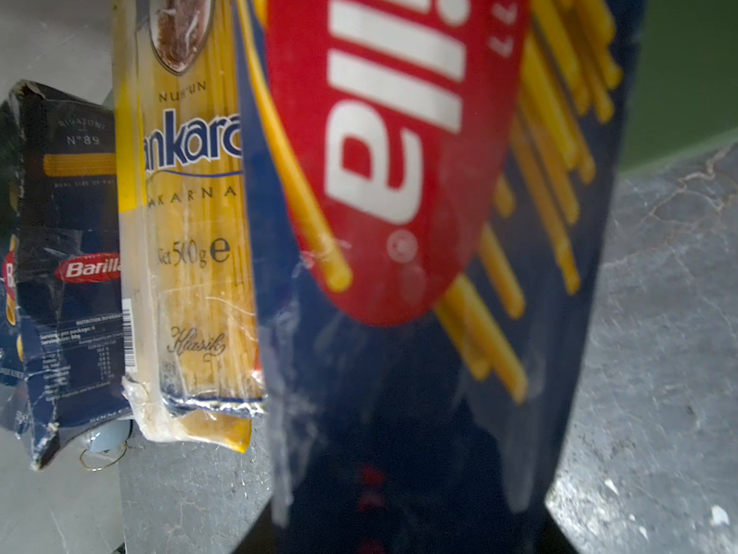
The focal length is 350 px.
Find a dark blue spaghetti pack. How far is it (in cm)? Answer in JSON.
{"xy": [42, 146], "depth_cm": 20.4}
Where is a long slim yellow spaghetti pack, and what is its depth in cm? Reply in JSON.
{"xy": [184, 252], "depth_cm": 15.4}
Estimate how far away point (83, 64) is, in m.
0.417
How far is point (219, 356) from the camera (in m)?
0.148
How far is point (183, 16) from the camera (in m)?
0.152
